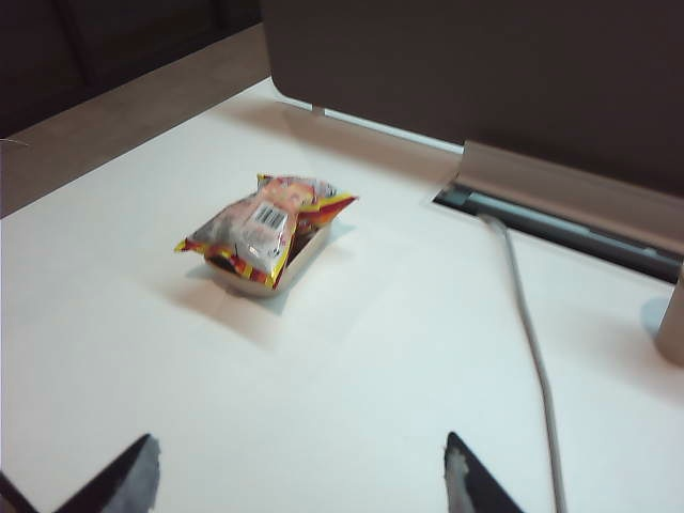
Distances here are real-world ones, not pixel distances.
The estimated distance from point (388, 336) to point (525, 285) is eighteen centimetres.
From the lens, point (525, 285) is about fifty-eight centimetres away.
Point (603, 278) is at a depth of fifty-eight centimetres.
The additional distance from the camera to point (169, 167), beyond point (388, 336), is twenty-eight centimetres.
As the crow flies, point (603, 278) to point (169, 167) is sixty-seven centimetres.
